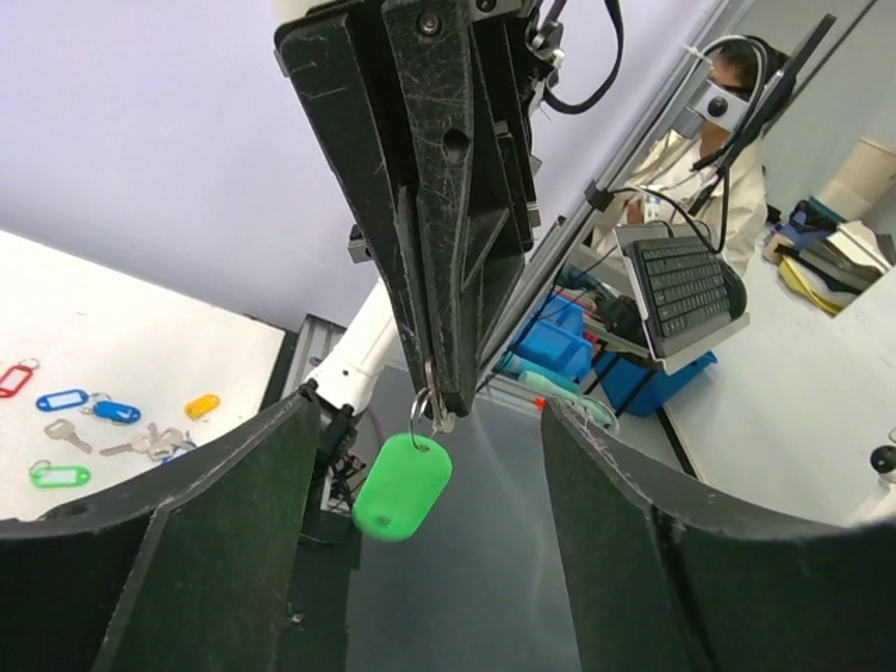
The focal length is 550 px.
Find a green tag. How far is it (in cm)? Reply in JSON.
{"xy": [409, 475], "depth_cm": 16.8}
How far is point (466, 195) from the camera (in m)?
0.165
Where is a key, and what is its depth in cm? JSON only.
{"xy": [60, 430], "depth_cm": 57.6}
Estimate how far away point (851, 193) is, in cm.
239.9
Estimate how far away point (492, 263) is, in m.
0.210
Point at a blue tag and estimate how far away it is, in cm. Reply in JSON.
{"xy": [70, 398], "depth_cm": 60.7}
